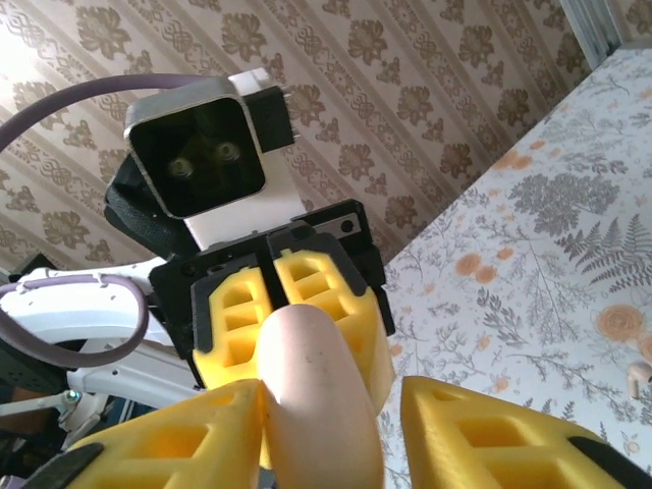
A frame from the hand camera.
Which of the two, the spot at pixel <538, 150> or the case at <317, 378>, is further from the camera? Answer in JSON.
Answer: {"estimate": "spot at pixel <538, 150>"}
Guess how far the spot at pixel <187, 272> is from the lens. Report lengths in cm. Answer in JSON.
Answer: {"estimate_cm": 17.1}
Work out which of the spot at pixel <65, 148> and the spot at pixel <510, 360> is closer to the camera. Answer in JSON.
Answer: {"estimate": "spot at pixel <510, 360>"}
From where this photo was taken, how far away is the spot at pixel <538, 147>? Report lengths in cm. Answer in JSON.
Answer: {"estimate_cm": 63.9}
